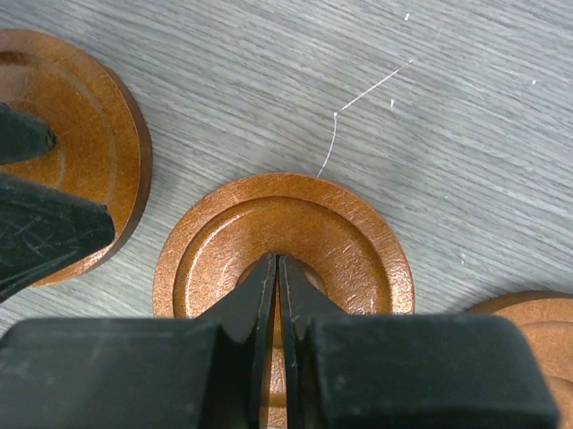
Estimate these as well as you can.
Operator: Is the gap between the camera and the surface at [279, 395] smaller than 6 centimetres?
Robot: No
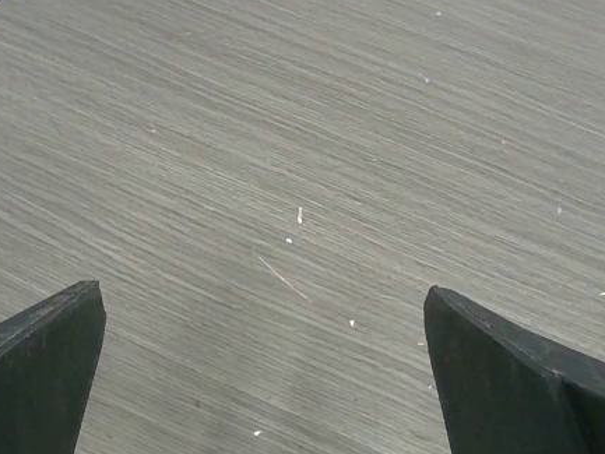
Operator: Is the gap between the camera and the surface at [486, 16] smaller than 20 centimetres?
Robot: No
